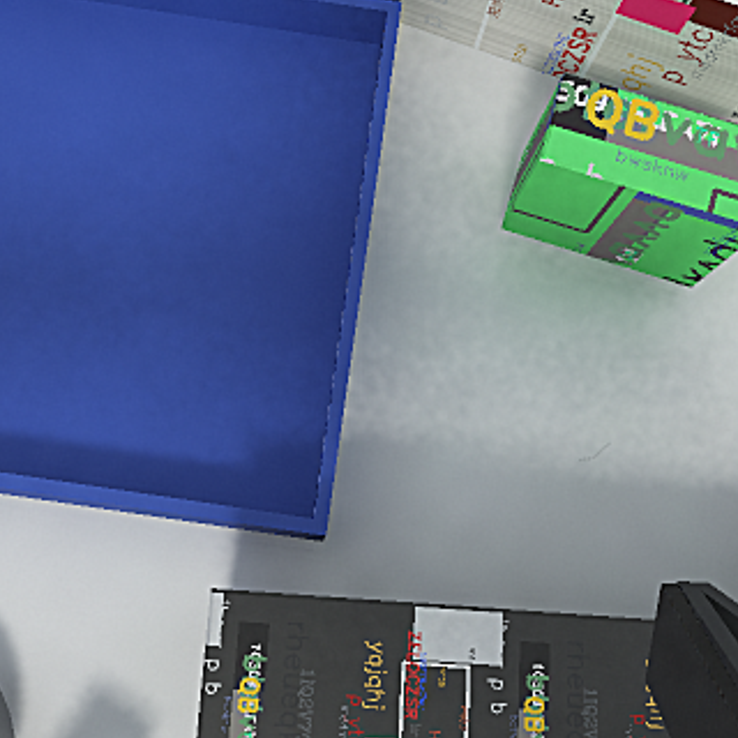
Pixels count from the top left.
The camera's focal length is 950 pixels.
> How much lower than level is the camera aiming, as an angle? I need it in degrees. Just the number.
75
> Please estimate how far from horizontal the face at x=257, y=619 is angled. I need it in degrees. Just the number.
0
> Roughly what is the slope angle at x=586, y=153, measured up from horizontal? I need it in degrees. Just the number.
0
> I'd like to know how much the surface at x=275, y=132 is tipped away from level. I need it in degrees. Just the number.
0
